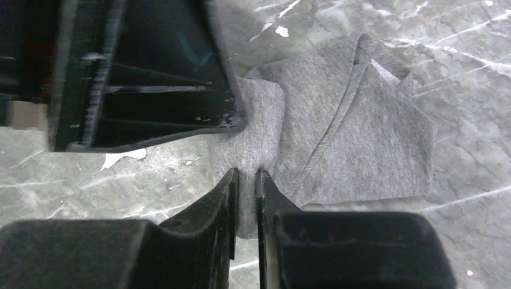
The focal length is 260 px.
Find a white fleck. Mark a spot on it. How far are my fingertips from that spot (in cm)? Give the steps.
Where the fingertips would meet: at (250, 176), depth: about 14.9 cm
White fleck: at (111, 159), depth: about 17.8 cm
Ahead = object depth - fingertip depth = 17.8 - 14.9 = 2.9 cm
Right of the fingertips: about -9.6 cm
Down from the fingertips: about -0.8 cm
Total distance = sqrt(ahead^2 + right^2 + down^2) = sqrt(2.9^2 + (-9.6)^2 + (-0.8)^2) = 10.1 cm
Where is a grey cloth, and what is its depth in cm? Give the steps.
Pixel: (344, 150)
Edge pixels: (211, 160), (414, 107)
Size in pixels = sqrt((414 - 211)^2 + (160 - 107)^2) = 210 px
True size: about 13.1 cm
Depth = focal length * true size / size in pixels = 260 * 13.1 / 210 = 16.2 cm
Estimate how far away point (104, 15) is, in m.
0.06
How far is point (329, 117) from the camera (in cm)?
16.3
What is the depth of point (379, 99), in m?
0.16
